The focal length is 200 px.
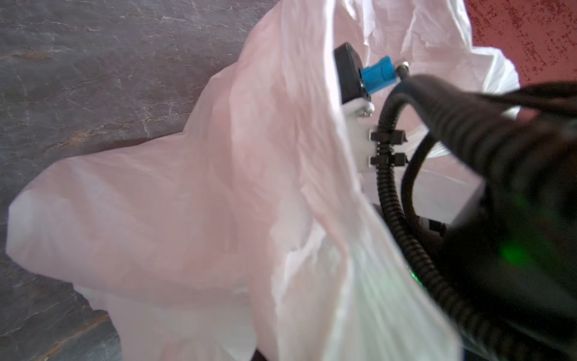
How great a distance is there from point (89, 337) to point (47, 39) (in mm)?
299

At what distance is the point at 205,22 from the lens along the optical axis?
338 millimetres

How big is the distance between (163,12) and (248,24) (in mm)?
141

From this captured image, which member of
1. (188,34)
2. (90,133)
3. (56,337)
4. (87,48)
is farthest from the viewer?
(188,34)

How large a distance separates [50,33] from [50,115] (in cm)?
10.1

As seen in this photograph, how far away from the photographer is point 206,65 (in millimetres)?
314

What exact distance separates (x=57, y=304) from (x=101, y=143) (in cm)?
14.5

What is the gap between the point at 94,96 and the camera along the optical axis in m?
0.234

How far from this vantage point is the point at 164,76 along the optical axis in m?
0.278

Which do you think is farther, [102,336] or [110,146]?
[110,146]

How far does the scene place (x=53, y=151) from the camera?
0.203 meters

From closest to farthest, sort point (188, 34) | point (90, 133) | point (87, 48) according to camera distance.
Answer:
point (90, 133), point (87, 48), point (188, 34)

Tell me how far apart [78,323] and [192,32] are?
0.364m

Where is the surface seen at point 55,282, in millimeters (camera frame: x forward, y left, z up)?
(177, 202, -84)

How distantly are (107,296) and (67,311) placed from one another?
0.101ft

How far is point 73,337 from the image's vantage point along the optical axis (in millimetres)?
172

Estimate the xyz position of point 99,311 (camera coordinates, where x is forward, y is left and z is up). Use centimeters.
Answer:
(18.3, 16.9, -11.2)

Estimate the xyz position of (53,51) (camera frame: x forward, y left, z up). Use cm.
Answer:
(22.9, 26.3, 13.4)

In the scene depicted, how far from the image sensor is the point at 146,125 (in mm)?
249

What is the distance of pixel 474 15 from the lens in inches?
19.91

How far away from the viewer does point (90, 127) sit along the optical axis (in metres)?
0.223

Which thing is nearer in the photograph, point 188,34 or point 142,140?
point 142,140

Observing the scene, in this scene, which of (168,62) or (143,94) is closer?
(143,94)
